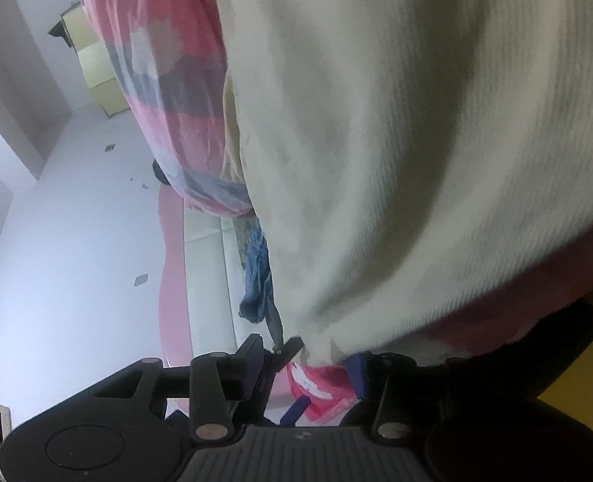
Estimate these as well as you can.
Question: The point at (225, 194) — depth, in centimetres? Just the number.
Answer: 83.9

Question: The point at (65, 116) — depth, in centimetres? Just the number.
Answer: 233.0

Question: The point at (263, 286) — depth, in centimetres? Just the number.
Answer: 70.0

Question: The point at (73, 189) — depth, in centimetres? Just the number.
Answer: 178.2

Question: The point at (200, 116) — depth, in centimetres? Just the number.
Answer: 62.6

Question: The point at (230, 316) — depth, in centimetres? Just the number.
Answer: 118.8

